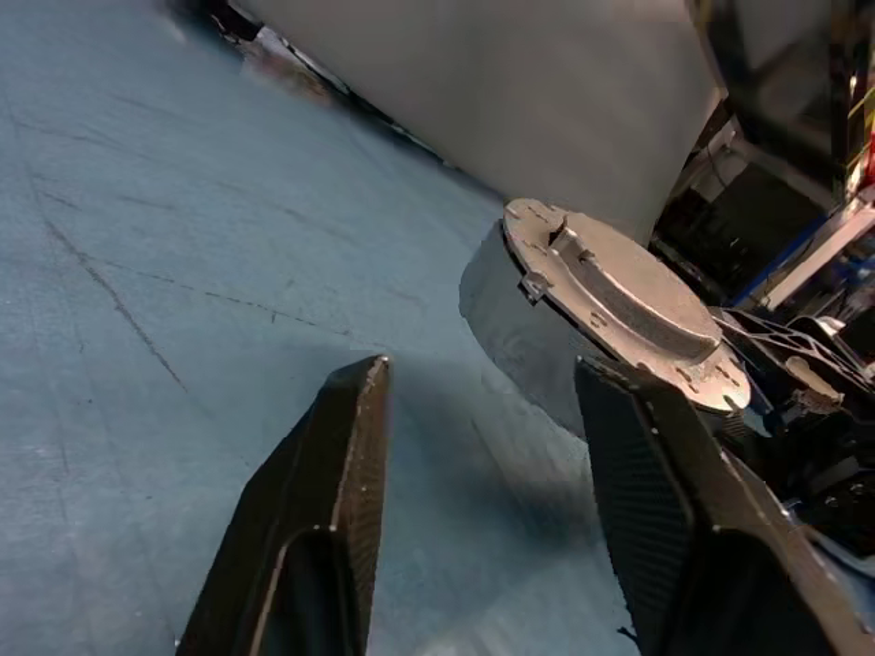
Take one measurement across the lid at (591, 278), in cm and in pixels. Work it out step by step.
True size ≈ 10.0 cm
Edge pixels: (502, 220), (748, 379)
Size in pixels = √((748 − 502)² + (379 − 220)²) = 293 px
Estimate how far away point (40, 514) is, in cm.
9.3
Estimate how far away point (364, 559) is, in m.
0.072
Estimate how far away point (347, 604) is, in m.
0.067
